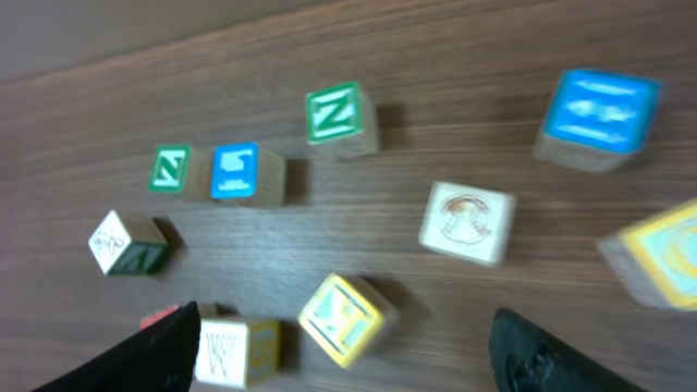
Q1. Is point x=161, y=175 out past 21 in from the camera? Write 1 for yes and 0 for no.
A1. 0

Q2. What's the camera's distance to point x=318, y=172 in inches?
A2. 8.4 in

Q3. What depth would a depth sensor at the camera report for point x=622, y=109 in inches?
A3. 5.3 in

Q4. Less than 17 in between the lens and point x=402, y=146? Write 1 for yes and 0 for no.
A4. 1

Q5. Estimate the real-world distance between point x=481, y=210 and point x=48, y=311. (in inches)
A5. 12.9 in

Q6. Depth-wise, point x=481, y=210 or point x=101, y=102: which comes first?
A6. point x=481, y=210

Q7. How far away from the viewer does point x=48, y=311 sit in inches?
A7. 10.8 in

